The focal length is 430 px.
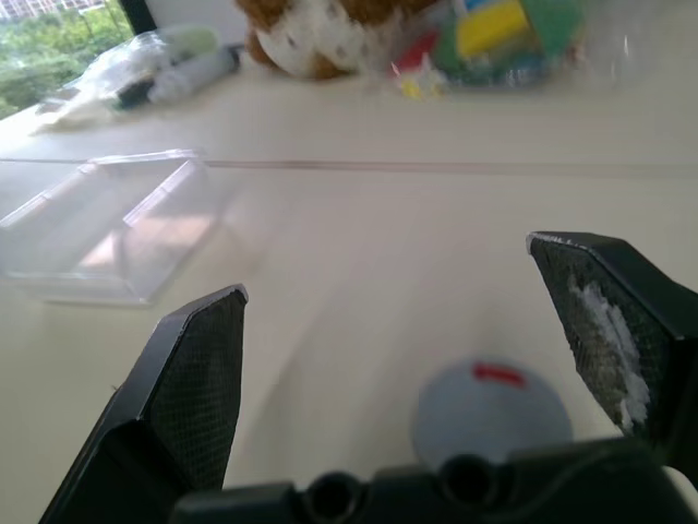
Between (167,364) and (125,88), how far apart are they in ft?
1.756

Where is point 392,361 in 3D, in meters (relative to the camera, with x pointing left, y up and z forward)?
(-0.016, -0.034, 0.145)

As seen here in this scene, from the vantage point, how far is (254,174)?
301 millimetres

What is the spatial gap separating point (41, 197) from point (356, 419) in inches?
10.42

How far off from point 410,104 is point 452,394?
27.2cm

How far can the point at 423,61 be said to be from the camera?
35.0cm

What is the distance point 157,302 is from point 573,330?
18.8 centimetres

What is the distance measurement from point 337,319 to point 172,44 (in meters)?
0.527

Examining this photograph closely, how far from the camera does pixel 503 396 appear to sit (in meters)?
0.121

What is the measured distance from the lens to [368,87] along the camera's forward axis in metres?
0.395

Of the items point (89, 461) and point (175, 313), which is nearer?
point (89, 461)

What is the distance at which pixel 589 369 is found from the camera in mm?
77

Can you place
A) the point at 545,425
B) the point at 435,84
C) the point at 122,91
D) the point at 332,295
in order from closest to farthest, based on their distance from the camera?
the point at 545,425
the point at 332,295
the point at 435,84
the point at 122,91

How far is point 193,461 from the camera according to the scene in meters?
0.066

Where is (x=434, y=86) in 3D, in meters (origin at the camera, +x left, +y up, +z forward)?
(-0.073, 0.140, 0.345)

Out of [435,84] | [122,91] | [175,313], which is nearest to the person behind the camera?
[175,313]

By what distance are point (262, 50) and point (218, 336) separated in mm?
429

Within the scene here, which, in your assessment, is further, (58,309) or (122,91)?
(122,91)

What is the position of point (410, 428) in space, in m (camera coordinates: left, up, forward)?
(-0.019, -0.048, 0.123)

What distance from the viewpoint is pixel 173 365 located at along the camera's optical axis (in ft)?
0.222

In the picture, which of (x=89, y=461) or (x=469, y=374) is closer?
(x=89, y=461)

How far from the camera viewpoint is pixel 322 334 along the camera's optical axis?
0.165m

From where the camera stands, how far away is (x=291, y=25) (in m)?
0.399
